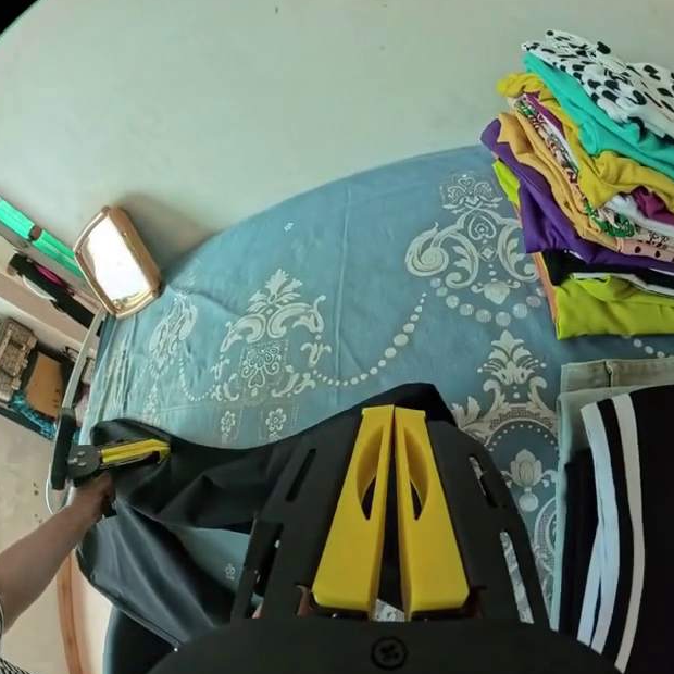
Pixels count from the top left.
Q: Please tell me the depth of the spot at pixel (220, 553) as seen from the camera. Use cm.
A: 34 cm
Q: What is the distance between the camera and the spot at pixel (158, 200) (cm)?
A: 77 cm
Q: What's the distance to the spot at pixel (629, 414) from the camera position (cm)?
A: 12 cm
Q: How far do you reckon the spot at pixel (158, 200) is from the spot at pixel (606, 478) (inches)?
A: 41 in
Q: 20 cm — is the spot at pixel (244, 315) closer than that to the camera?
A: no
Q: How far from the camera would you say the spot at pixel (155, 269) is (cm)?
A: 88 cm
